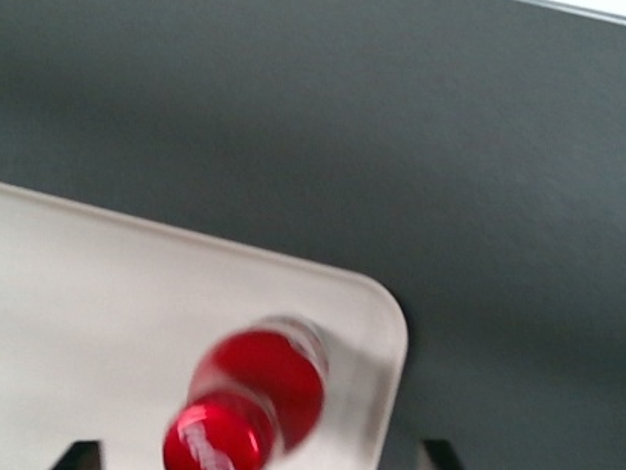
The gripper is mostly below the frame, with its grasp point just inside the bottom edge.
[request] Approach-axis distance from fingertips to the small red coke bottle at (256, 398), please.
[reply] 0.024 meters.
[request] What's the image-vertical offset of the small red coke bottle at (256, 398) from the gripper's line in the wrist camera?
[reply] 0.007 meters up.
